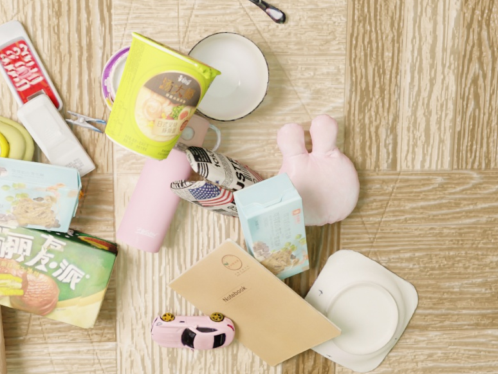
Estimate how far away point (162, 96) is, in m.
0.63
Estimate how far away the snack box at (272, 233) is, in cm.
79.6
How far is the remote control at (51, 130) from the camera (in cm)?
80.6
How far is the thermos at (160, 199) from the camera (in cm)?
81.6
